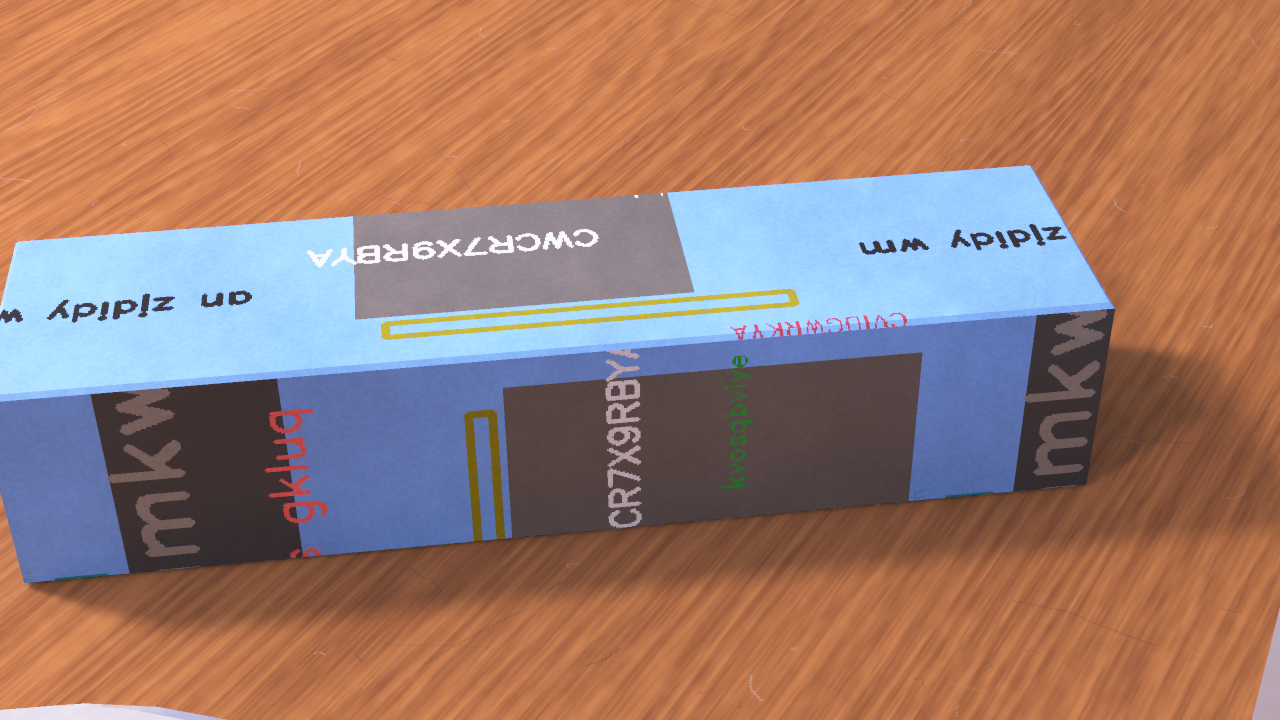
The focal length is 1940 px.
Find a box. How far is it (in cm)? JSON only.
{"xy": [541, 369], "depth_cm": 30.9}
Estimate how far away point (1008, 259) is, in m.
0.328
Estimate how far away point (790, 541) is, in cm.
32.9
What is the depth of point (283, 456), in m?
0.313
